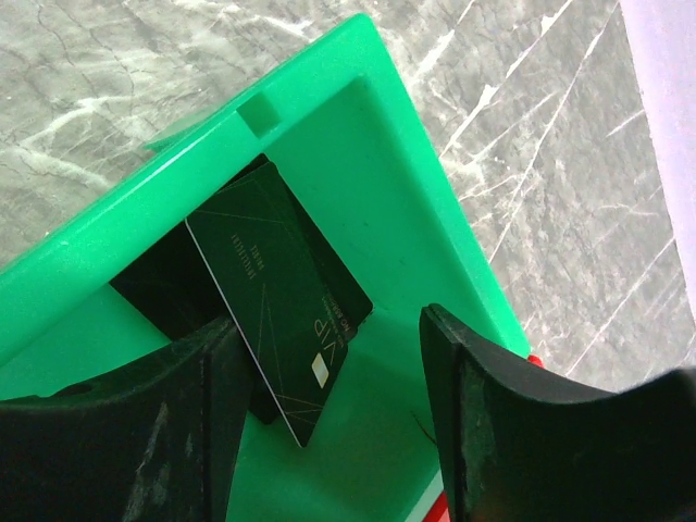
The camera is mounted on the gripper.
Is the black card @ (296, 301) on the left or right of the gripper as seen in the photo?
Left.
